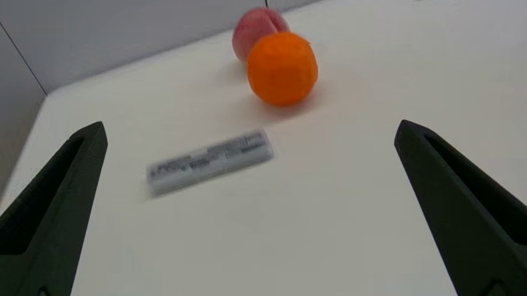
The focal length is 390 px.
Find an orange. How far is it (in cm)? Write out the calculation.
Position in the image: (281, 58)
Opposite edges: (274, 33), (289, 104)
Size in pixels = sqrt((289 - 274)^2 + (104 - 33)^2) = 73 px
Physical size: about 7.7 cm
Depth = focal length * physical size / size in pixels = 390 * 7.7 / 73 = 41.1 cm
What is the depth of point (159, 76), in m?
0.579
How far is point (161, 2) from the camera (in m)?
0.599
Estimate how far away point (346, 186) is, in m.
0.322
